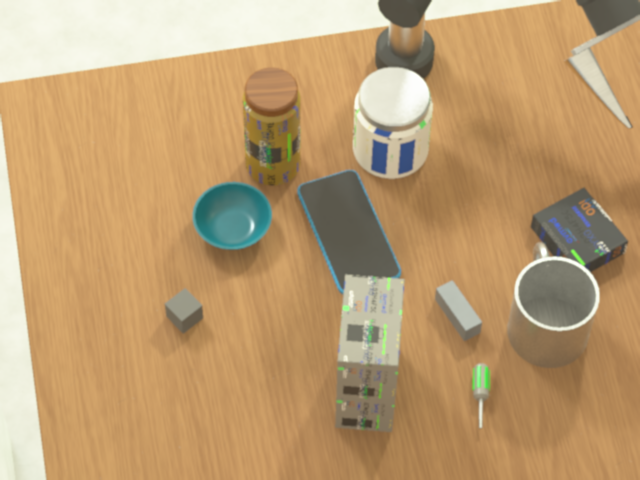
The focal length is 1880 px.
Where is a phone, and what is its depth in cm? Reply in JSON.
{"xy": [347, 228], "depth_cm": 210.1}
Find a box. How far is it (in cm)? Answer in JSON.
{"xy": [369, 353], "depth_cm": 185.8}
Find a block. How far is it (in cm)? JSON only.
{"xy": [184, 310], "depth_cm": 202.2}
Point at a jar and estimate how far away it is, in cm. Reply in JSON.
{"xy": [392, 122], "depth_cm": 205.7}
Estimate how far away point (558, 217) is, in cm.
208.9
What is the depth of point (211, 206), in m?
2.112
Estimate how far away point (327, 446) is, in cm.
197.2
